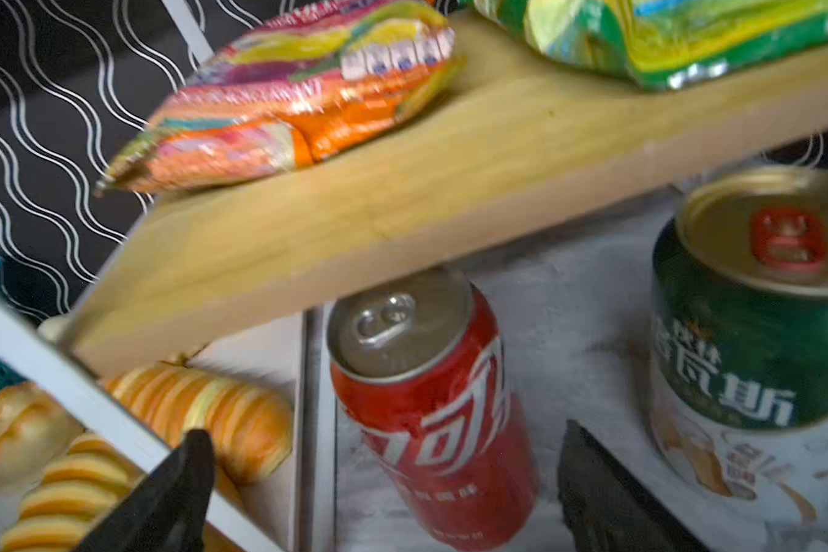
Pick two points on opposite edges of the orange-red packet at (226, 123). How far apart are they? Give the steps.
True size ≈ 12.8 cm
Edge pixels: (103, 180), (446, 22)
Size in pixels = √((446 − 103)² + (180 − 22)²) = 378 px
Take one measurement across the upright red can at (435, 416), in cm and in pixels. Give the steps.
True size ≈ 5.4 cm
Edge pixels: (362, 437), (512, 395)
Size in pixels = √((512 − 362)² + (437 − 395)²) = 156 px
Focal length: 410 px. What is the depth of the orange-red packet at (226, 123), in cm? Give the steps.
Depth = focal length × true size / size in pixels = 410 × 12.8 / 378 = 13.9 cm
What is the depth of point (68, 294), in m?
0.43
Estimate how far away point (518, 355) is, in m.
0.25
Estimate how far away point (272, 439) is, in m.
0.23
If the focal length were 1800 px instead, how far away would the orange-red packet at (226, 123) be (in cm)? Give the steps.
Depth = focal length × true size / size in pixels = 1800 × 12.8 / 378 = 61.0 cm
